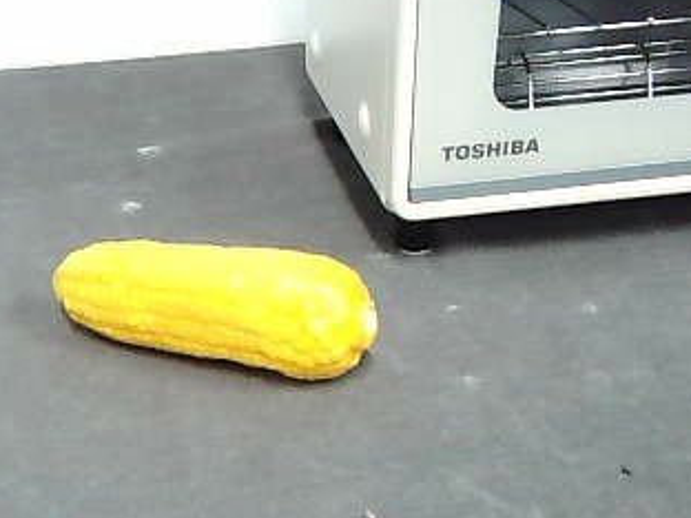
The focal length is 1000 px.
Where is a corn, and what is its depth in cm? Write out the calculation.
Position in the image: (215, 306)
Edge pixels: (206, 358), (225, 246)
Span in pixels = √((225 − 206)² + (358 − 246)²) = 114 px
Real span ≈ 4.2 cm
Depth = focal length × real span / span in pixels = 1000 × 4.2 / 114 = 36.8 cm
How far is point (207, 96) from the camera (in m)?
0.650
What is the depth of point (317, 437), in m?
0.344
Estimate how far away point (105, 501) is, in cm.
32.2
